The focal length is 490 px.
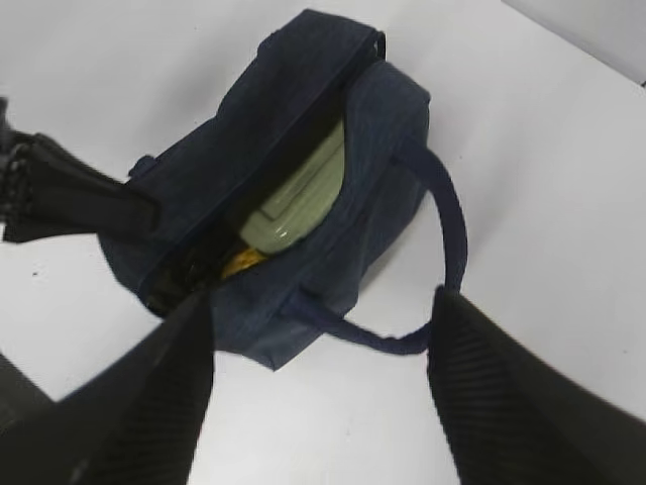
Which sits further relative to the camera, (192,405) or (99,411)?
(192,405)

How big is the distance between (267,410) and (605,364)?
0.29 meters

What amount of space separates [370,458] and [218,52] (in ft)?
1.38

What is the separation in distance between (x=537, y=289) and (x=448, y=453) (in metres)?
0.16

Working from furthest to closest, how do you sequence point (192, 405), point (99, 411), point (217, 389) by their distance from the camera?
1. point (217, 389)
2. point (192, 405)
3. point (99, 411)

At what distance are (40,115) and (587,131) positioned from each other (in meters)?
0.55

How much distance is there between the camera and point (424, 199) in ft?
1.55

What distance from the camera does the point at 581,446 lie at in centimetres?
6.3

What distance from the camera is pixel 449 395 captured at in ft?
0.35

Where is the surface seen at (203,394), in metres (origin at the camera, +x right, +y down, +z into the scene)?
(-0.027, 0.038, 0.111)

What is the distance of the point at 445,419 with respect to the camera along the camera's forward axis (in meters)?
0.11

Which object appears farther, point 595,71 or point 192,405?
point 595,71

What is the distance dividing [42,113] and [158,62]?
0.426 feet

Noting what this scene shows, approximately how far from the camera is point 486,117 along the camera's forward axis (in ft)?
1.60

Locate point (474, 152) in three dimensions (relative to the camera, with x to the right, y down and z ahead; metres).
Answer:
(0.145, -0.070, 0.481)

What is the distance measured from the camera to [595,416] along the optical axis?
71 mm

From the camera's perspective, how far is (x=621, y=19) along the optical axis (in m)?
0.45

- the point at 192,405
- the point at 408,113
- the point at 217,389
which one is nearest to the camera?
the point at 192,405

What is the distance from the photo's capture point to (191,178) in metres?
0.31

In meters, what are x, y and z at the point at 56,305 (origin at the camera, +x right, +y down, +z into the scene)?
(-0.253, 0.076, 0.468)

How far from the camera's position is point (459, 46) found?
1.665ft

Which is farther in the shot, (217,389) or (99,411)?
(217,389)

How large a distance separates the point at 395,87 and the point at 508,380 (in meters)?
0.25
